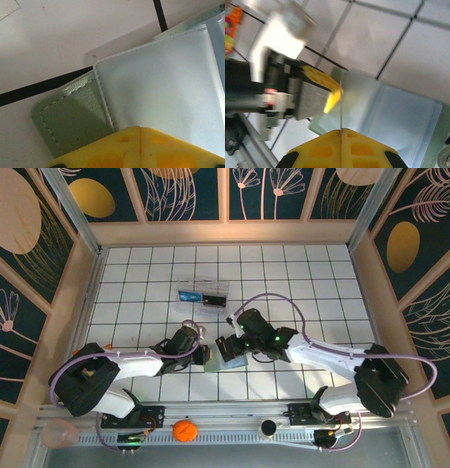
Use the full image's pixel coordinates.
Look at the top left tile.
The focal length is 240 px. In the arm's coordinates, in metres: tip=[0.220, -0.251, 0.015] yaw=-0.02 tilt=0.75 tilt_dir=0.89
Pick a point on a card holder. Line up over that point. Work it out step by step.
Card holder: pixel (183, 82)
Spot straight below the gripper: (129, 136)
Offset right in the image ≈ 0.023 m
Offset up in the image ≈ 0.022 m
Image right, in the arm's axes = (cos(yaw), sin(yaw)) = (cos(-0.02), sin(-0.02)) = (1.000, -0.020)
Image up, in the arm's axes = (-sin(yaw), cos(yaw)) = (0.020, 1.000)
Move = offset right × image right + offset up × image up = 0.023 × (1.000, -0.020) + 0.022 × (0.020, 1.000) = (0.023, 0.022) m
New position = tip + move = (0.220, -0.251) + (0.023, 0.022) = (0.243, -0.229) m
Distance to move = √(0.023² + 0.022²) = 0.032 m
Lined up before moving (within 0.02 m)? 0.032 ≥ 0.02, so no
